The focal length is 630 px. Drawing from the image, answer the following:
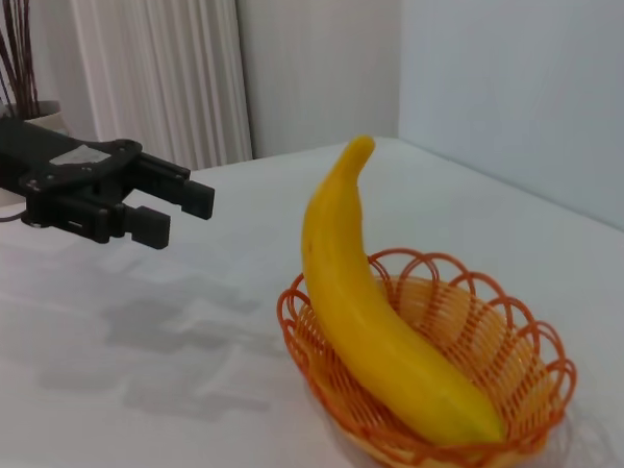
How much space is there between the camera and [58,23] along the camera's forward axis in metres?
1.671

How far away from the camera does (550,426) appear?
0.256m

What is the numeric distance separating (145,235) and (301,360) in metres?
0.106

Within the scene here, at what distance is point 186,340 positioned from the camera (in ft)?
1.329

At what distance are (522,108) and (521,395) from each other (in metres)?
0.362

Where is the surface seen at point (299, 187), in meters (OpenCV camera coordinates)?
(-0.013, -0.049, 0.659)

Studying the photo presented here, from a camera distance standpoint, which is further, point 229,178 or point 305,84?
point 305,84

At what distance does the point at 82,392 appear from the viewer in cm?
36.2

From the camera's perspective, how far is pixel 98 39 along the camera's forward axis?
1604 mm

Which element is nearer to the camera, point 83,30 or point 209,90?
point 83,30

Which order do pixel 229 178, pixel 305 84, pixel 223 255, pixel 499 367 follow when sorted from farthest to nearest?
pixel 305 84
pixel 229 178
pixel 223 255
pixel 499 367

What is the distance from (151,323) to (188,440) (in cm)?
12.3

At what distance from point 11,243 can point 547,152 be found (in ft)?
1.599

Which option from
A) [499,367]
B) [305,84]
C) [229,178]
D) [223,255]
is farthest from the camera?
[305,84]

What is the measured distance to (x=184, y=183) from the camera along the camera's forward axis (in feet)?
1.274

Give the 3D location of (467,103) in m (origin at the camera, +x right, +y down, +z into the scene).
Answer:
(0.165, -0.138, 0.670)

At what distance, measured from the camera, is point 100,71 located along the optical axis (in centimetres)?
166.0

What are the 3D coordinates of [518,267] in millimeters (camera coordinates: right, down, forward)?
(153, 25, 466)

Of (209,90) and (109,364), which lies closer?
(109,364)

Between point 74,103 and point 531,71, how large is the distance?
1501mm

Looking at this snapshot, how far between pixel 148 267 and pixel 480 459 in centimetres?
32.8

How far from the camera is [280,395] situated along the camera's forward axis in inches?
13.68

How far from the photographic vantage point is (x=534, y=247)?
496 mm
